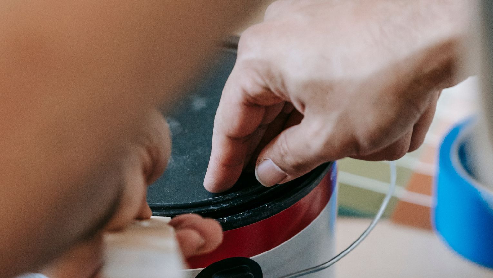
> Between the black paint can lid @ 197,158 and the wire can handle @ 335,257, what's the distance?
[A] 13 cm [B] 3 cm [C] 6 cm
A
